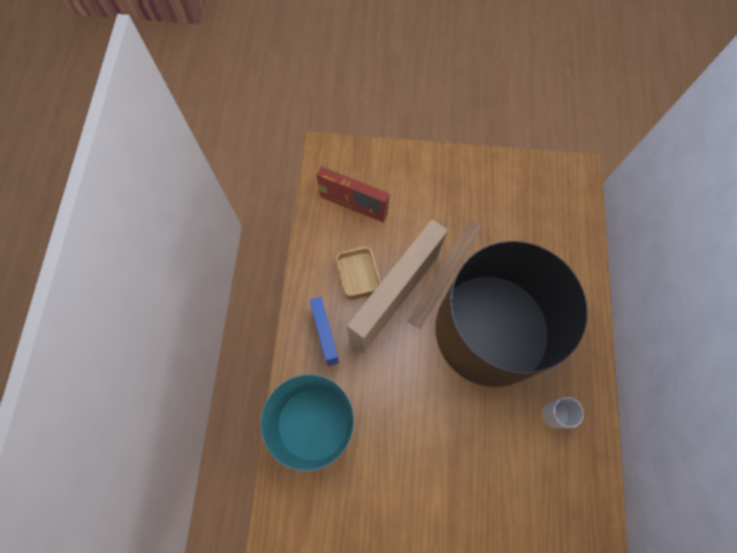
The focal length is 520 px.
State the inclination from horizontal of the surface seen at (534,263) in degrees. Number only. 90
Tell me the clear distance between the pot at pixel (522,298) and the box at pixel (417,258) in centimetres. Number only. 6.1
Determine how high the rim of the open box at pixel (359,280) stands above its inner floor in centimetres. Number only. 2.9
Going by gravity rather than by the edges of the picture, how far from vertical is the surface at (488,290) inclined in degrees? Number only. 90
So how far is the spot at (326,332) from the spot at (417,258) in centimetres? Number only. 21.6
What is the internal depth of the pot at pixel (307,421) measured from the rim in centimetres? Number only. 10.7
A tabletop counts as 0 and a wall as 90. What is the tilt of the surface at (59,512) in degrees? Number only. 90
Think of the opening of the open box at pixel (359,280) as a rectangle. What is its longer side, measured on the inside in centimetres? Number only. 8.9
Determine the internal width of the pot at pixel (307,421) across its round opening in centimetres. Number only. 15.5
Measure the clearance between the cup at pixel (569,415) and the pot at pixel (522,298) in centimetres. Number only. 5.8
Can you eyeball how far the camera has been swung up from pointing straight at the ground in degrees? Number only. 18
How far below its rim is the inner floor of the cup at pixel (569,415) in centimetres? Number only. 6.6
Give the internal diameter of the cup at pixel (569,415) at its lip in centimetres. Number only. 4.9
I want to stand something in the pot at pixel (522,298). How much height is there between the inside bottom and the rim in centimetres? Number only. 19.3
